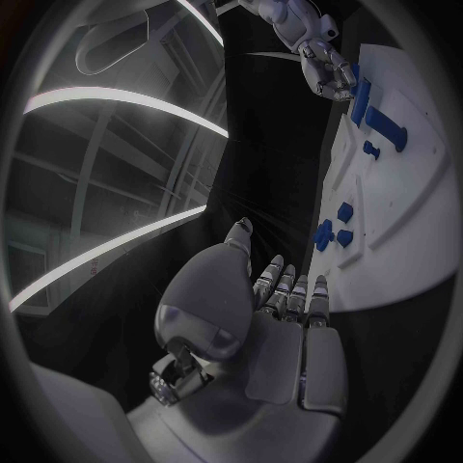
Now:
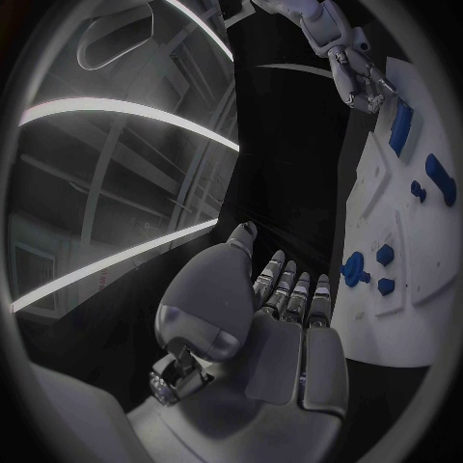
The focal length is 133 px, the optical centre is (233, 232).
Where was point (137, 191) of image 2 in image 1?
[126, 179]
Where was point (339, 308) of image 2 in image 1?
[312, 272]
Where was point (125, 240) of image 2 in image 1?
[115, 229]
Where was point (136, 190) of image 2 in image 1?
[125, 178]
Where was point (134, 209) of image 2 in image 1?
[123, 198]
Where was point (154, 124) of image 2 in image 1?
[143, 111]
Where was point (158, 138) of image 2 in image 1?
[147, 125]
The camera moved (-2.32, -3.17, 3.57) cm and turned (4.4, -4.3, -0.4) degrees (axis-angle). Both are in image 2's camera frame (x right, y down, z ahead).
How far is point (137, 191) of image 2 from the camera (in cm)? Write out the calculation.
Same point in image 1: (126, 179)
Lens distortion: too large to triangulate
Estimated depth ≈ 204.5 cm
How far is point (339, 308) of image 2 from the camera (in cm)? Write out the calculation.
Same point in image 1: (312, 272)
Lens distortion: too large to triangulate
Estimated depth ≈ 19.7 cm
